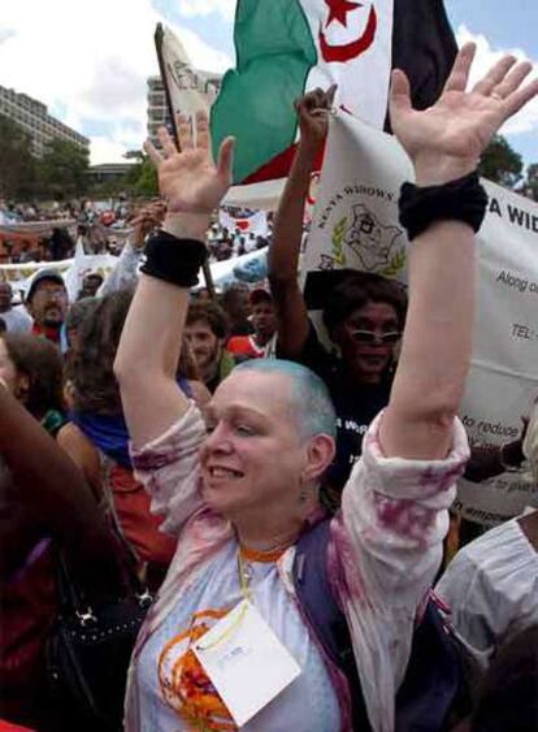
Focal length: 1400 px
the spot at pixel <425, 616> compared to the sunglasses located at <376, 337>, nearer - the spot at pixel <425, 616>
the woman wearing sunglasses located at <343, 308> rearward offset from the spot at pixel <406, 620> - 1.09m
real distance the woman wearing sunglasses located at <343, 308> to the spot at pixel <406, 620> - 1.25m
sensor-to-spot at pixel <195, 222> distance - 2.88m
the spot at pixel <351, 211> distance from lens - 3.69m
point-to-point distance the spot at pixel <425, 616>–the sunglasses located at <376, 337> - 1.10m
